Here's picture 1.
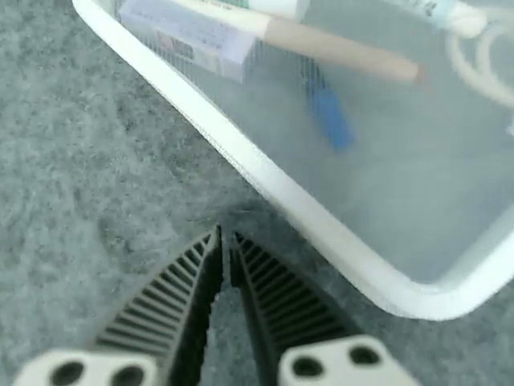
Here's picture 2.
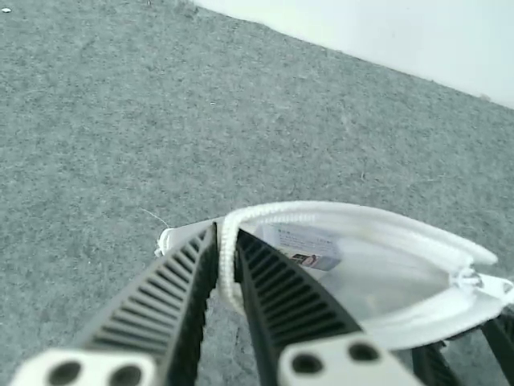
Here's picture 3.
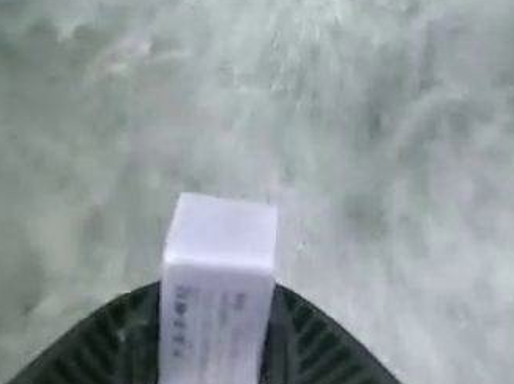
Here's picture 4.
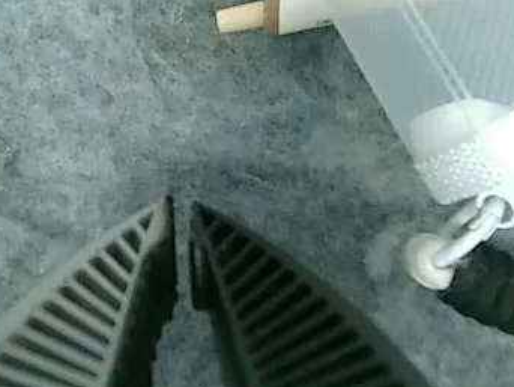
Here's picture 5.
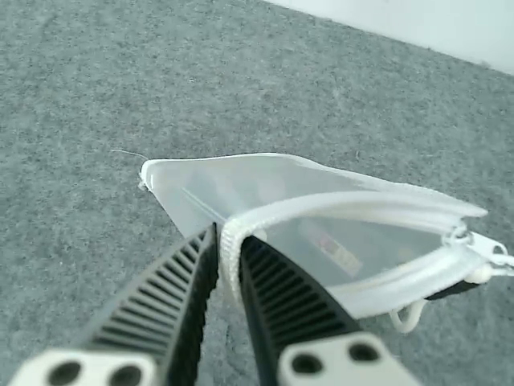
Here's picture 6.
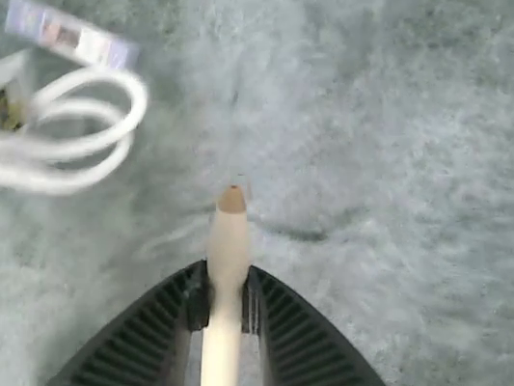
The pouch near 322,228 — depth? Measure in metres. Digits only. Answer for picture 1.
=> 0.143
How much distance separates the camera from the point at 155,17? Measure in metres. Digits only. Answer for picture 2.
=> 0.498
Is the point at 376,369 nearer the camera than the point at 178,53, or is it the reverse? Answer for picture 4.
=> point at 376,369
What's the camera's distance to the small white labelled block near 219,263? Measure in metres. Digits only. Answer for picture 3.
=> 0.117
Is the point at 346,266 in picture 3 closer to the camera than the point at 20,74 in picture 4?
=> No.
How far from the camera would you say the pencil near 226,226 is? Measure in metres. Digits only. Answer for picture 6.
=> 0.117
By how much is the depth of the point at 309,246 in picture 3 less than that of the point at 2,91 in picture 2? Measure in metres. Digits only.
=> 0.198
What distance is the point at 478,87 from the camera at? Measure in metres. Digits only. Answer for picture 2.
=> 0.513
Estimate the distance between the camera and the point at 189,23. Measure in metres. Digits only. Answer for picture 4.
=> 0.169
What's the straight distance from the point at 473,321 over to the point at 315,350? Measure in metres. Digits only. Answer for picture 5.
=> 0.303
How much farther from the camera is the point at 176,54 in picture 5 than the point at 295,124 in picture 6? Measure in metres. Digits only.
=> 0.194
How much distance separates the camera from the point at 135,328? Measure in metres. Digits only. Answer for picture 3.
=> 0.119
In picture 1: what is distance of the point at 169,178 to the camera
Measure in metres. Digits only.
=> 0.167
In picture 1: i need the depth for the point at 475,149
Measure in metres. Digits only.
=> 0.149
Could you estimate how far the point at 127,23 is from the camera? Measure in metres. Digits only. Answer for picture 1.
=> 0.175
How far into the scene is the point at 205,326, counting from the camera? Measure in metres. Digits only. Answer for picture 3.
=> 0.121
